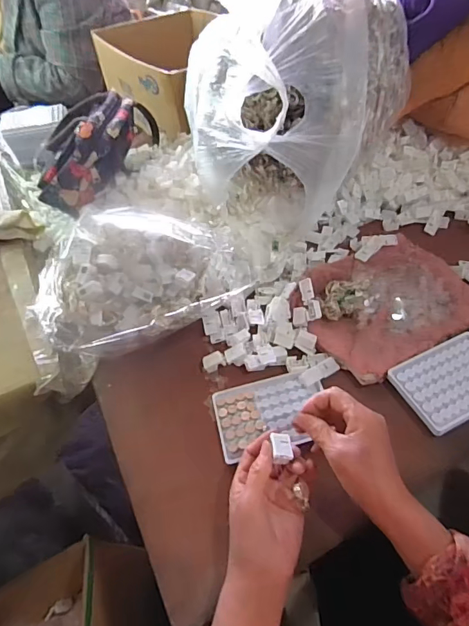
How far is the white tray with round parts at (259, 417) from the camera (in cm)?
53.1
